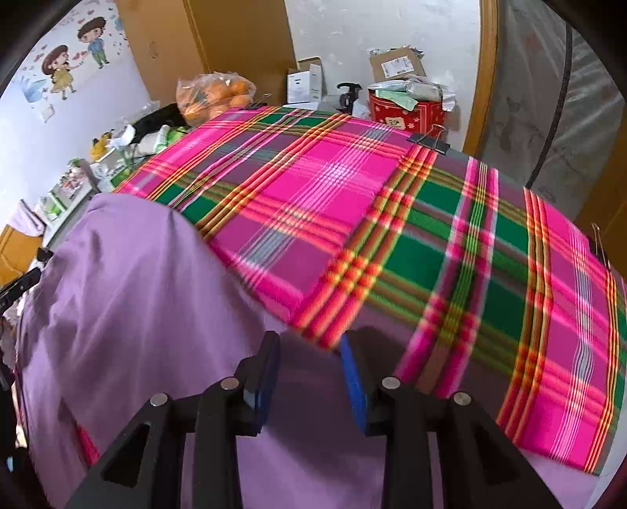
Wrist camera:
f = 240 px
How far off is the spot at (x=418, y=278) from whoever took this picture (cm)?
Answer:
Close to 14.7 cm.
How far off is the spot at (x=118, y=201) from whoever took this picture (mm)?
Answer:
245 mm or so.
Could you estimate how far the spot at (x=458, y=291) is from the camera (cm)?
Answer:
That's 13.8 cm.
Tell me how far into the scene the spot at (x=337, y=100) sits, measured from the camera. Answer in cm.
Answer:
100.1 cm, roughly.
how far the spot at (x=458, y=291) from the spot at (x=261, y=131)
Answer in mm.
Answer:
Roughly 317 mm.
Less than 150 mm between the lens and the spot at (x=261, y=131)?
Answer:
No.
